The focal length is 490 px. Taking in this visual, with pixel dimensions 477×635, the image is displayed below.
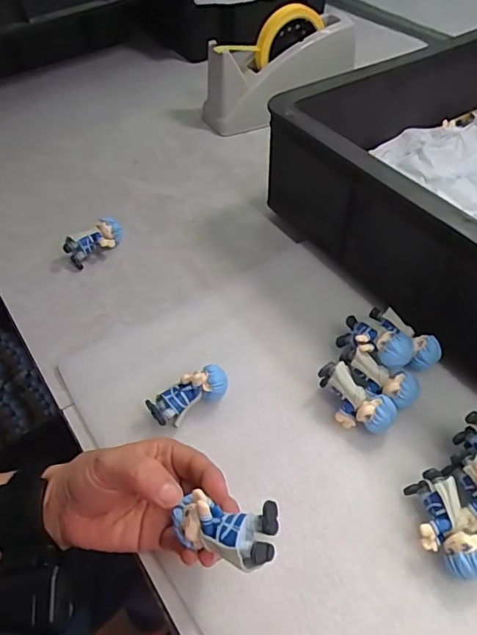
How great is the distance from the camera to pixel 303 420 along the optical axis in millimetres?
380

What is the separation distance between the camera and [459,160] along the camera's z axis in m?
0.542

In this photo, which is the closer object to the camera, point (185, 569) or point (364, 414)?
point (185, 569)

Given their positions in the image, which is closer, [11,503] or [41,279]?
[11,503]

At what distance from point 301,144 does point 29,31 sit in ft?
1.625

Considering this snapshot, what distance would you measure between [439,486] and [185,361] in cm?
21.4

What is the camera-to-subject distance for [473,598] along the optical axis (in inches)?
11.64

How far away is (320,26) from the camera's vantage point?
2.171 feet

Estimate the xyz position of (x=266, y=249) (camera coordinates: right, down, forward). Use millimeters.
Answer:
(29, -70, 508)

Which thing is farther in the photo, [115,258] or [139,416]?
[115,258]

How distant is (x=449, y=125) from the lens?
596 mm

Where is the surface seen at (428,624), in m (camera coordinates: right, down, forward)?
(0.111, 0.179, 0.287)

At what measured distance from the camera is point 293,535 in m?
0.322

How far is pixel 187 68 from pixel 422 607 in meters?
0.797

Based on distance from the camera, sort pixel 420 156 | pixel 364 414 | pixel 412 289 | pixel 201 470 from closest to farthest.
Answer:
pixel 201 470 → pixel 364 414 → pixel 412 289 → pixel 420 156

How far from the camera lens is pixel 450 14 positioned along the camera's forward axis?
3.271 feet

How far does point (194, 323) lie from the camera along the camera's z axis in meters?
0.446

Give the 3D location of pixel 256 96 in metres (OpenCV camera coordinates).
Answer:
(0.023, -0.289, 0.643)

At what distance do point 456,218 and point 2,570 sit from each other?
1.229 ft

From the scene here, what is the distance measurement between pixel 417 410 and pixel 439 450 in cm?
3.3

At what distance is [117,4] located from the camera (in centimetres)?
71.6

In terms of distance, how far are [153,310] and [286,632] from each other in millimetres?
278

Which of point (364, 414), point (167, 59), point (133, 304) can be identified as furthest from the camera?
point (167, 59)
